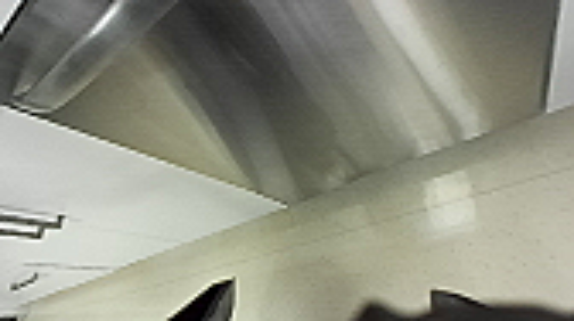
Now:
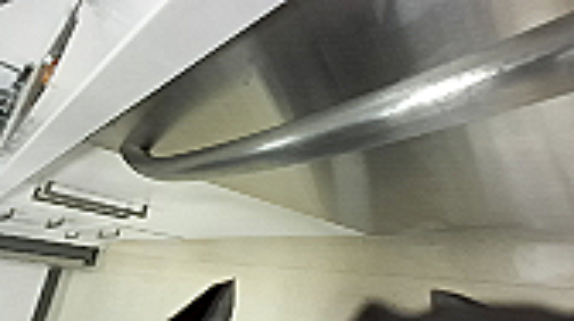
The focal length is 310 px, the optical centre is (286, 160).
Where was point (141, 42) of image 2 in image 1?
out of view
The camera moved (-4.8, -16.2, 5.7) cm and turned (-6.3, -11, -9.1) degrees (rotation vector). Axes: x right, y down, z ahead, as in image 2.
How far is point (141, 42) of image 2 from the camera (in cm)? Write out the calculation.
Same point in image 1: out of view, so can't triangulate
Depth by eye ≈ 17.7 cm
